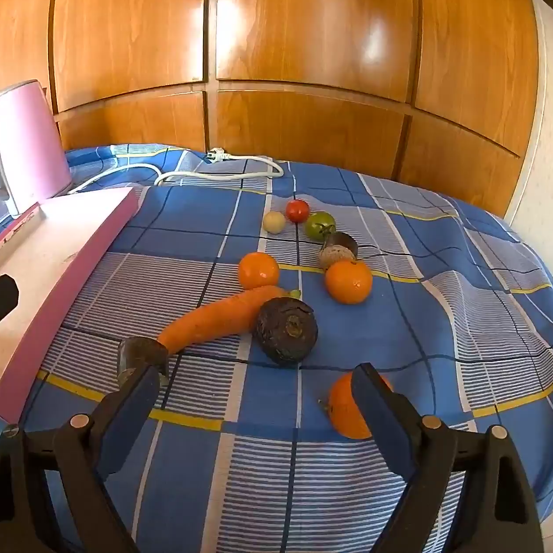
Query: Imagine someone sliding the carrot over to the green tomato located at (320, 225). Right or left, in the image?
Result: Right
Query: From where the camera sits, is the dark beet closer or farther than the green tomato located at (320, 225)?
Result: Closer
Query: Is the dark beet narrower than a width of 9 centimetres? (Y/N)
Result: Y
Query: What is the camera-frame offset (left/right, up/down, forward/back) of the red tomato located at (296, 211) relative to the carrot located at (216, 318)? Answer in cm.
Result: Right 7.5 centimetres, up 11.1 centimetres, forward 13.5 centimetres
